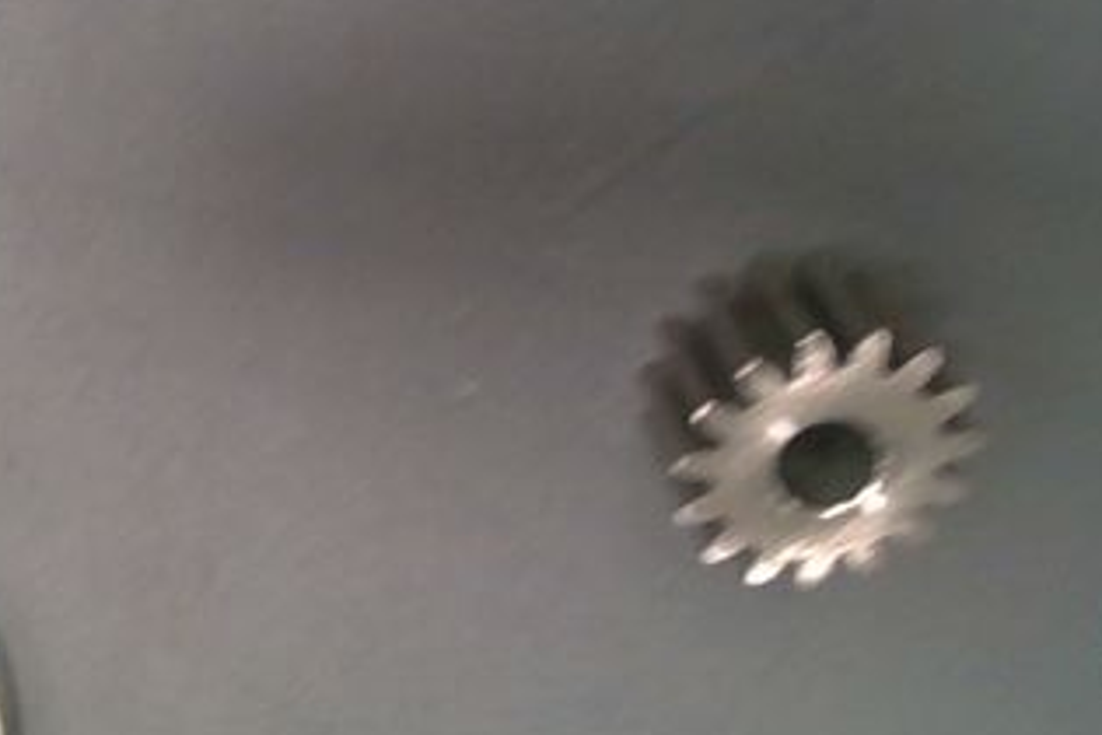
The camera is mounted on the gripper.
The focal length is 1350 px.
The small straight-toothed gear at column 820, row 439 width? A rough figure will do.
0.04m
